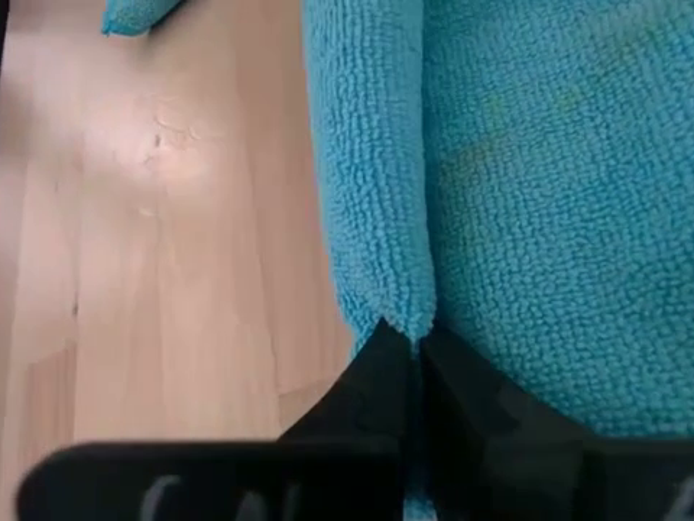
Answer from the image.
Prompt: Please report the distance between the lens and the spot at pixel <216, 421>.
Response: About 140 millimeters

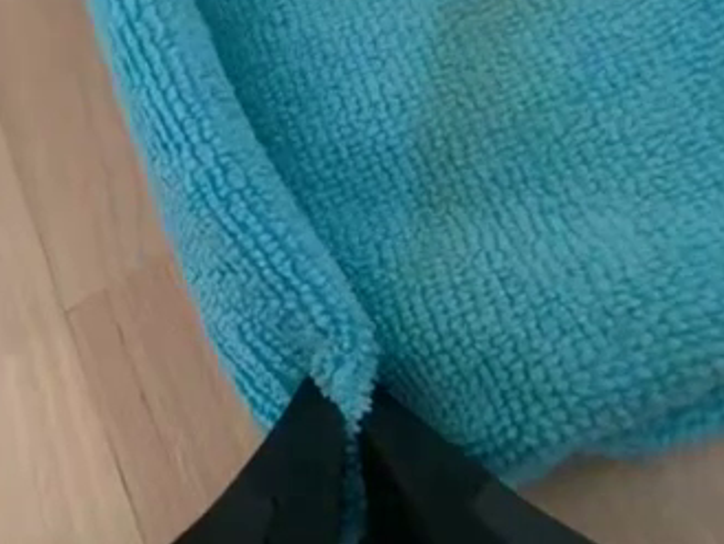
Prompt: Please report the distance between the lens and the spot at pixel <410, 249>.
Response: About 119 millimeters

